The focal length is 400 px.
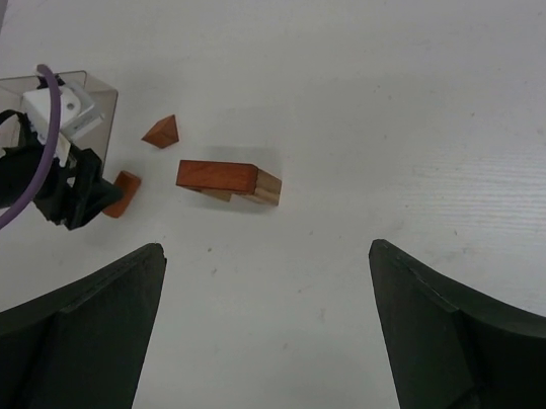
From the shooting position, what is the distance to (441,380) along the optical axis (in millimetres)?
85

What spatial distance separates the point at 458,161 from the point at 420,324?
0.34 meters

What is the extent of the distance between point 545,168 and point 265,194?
26.8cm

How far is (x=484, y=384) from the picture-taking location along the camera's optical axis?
0.07 meters

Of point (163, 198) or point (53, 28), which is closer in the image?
point (163, 198)

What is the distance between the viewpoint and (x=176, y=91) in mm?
549

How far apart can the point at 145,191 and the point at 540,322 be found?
1.704ft

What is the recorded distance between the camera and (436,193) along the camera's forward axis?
0.39 m

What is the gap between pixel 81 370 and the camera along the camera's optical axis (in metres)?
0.09

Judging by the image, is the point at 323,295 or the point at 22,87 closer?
the point at 323,295

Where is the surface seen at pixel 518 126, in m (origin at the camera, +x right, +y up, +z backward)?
(0.234, 0.075, -0.373)

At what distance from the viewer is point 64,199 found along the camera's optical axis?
1.375ft

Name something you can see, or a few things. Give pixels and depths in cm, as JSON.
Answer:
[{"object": "reddish bar", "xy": [217, 175], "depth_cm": 41.0}]

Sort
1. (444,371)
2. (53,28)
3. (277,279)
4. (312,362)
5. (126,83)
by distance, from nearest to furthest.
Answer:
1. (444,371)
2. (312,362)
3. (277,279)
4. (126,83)
5. (53,28)

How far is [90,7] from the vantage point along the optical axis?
2.150ft

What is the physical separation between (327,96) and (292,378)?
31.1 cm

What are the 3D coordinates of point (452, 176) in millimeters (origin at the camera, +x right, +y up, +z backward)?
(177, 28, -389)

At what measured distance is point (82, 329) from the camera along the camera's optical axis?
8.9 cm
